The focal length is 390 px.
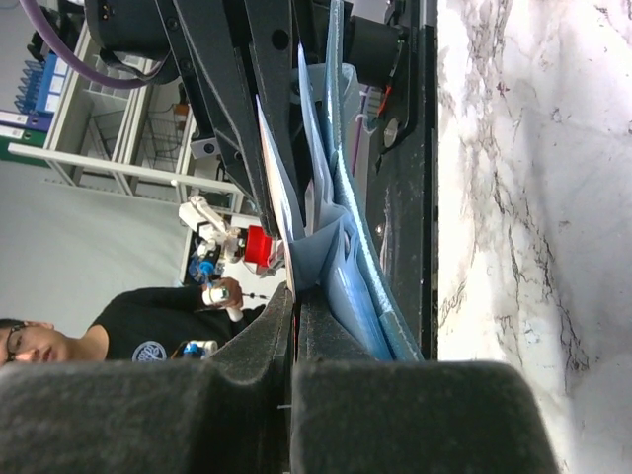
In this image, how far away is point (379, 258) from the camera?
39.4 cm

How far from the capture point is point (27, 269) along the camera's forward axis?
2.35 metres

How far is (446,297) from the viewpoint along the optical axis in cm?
27.5

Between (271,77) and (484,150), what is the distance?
163 mm

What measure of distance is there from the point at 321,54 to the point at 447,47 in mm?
184

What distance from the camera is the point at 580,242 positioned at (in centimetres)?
17.6

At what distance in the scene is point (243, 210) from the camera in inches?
94.40

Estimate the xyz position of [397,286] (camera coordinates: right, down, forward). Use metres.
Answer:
(0.071, 0.043, 0.354)

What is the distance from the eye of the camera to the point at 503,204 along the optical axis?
0.23 metres

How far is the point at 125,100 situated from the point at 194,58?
2.29 metres

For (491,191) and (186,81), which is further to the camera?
(491,191)

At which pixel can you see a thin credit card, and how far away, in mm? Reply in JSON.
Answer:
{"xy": [278, 182], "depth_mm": 136}

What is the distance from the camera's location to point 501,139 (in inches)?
9.53

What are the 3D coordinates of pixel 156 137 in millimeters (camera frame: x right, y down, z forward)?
(-964, -605, 2281)

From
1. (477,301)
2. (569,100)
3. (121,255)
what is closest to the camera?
(569,100)

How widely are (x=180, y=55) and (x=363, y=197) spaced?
0.31 meters

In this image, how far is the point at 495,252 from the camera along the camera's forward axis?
23.2cm

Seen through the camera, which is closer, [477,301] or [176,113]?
[477,301]
